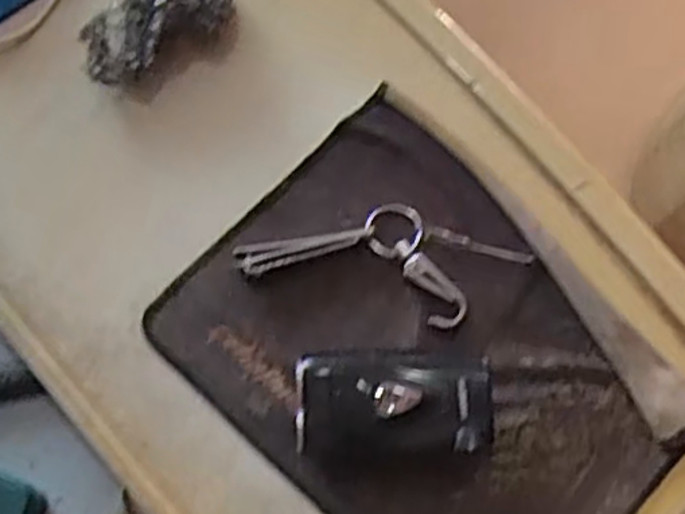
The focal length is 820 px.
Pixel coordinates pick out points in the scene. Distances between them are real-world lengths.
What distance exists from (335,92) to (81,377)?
207 mm

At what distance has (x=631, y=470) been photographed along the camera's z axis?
0.392 m

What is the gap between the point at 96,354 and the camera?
1.379 feet

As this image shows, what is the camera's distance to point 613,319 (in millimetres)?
408

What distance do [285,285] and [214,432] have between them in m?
0.082

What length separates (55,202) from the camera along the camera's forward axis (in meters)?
0.449

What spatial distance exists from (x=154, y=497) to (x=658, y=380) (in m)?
0.252

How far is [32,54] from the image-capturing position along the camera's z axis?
46.9 centimetres

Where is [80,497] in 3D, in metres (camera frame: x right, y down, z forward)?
(-0.136, 0.125, 0.426)

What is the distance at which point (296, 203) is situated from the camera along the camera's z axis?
0.441 meters

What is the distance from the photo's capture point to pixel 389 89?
1.491 ft

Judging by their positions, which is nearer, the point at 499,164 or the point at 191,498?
the point at 191,498

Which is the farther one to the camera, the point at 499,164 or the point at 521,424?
the point at 499,164

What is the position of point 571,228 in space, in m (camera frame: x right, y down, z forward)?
(0.121, -0.015, 0.430)

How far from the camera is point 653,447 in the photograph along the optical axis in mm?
391

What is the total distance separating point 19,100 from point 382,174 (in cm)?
21.0

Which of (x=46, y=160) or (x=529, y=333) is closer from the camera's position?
(x=529, y=333)

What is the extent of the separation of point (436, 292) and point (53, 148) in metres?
0.226

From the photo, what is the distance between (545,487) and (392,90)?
224mm

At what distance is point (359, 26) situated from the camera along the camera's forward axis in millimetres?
470

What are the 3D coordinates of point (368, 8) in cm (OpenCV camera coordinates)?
(1.5, -14.4, 47.2)
